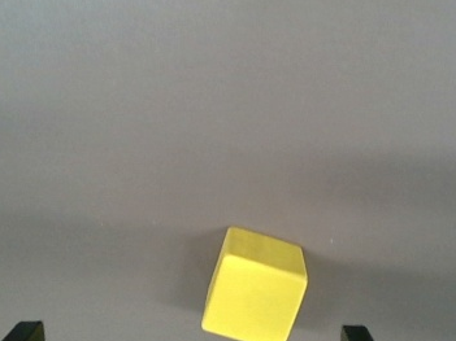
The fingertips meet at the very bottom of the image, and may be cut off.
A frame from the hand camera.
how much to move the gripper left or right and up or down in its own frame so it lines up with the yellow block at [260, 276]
28 millimeters to the right; 22 millimeters down
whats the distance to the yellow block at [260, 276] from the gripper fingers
~121 millimeters
